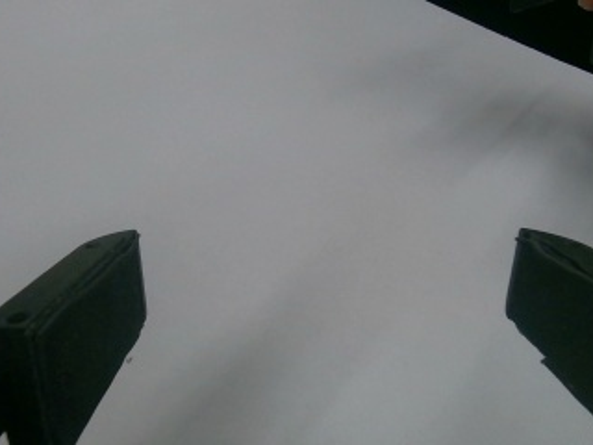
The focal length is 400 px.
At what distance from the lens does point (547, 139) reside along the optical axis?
12.36 inches

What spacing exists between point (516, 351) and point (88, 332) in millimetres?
178

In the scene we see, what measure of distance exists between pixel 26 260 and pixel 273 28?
0.29 meters

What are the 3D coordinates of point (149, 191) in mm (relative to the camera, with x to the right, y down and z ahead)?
(-75, -15, 201)

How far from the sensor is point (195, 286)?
0.558 ft

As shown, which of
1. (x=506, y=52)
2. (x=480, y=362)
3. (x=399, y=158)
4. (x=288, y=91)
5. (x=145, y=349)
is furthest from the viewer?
(x=506, y=52)

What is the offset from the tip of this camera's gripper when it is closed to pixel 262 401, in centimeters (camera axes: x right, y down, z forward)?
(-1.8, 5.7, 3.0)

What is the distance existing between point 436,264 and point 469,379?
0.06 metres

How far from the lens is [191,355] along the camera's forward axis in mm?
151

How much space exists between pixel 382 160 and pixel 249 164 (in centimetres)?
8.6

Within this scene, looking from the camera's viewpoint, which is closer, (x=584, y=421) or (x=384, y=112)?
(x=584, y=421)

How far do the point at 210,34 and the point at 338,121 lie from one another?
0.471 ft

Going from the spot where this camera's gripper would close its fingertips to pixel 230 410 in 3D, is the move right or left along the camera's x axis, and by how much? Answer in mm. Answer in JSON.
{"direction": "left", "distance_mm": 29}

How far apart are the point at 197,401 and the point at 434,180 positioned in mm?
186

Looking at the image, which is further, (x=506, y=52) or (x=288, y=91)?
(x=506, y=52)

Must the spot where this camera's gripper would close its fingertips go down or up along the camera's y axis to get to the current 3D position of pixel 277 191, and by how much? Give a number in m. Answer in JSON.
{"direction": "up", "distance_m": 0.024}

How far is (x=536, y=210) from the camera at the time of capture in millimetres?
251

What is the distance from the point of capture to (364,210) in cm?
22.1

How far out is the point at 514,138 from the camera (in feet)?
1.00

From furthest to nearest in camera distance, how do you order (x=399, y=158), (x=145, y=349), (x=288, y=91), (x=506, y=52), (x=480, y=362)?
1. (x=506, y=52)
2. (x=288, y=91)
3. (x=399, y=158)
4. (x=480, y=362)
5. (x=145, y=349)

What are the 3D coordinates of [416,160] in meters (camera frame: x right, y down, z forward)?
(0.077, -0.040, 0.263)

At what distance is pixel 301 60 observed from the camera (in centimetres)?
32.7

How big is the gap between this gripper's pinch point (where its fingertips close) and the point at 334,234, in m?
0.09

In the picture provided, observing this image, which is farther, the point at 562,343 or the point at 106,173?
the point at 106,173

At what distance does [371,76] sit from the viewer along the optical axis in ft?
1.08

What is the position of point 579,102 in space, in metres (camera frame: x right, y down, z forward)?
(0.256, -0.108, 0.370)

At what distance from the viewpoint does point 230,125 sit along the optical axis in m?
0.25
